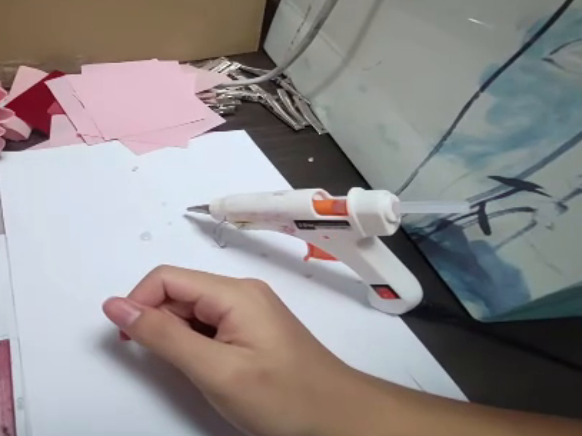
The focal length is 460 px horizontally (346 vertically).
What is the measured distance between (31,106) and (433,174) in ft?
1.00

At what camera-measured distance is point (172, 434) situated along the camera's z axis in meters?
0.22

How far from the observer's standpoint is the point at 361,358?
0.28m

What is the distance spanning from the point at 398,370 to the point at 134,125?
27.5 centimetres

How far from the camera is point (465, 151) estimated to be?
0.31 meters

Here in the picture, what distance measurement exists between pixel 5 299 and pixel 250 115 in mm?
286

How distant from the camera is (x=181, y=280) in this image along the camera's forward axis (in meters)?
0.21

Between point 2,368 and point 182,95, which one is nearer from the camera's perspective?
point 2,368

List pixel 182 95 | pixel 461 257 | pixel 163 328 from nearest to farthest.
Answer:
pixel 163 328
pixel 461 257
pixel 182 95

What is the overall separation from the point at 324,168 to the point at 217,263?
15.0 centimetres

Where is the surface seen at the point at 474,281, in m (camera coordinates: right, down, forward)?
(0.097, 0.046, 0.317)

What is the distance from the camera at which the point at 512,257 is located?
0.29 m

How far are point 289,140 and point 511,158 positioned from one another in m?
0.17

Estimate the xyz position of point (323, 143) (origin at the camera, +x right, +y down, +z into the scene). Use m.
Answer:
(0.024, -0.085, 0.413)

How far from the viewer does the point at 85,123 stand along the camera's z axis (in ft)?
1.10

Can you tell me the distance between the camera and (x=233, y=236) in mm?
312

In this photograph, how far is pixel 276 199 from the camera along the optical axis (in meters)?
0.26

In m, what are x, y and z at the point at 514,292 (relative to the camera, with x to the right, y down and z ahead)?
(0.108, 0.049, 0.296)

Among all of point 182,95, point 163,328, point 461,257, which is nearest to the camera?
point 163,328

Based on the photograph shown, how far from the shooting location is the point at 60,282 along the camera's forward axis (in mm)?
250

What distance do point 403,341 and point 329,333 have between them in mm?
40

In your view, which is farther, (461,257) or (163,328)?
(461,257)
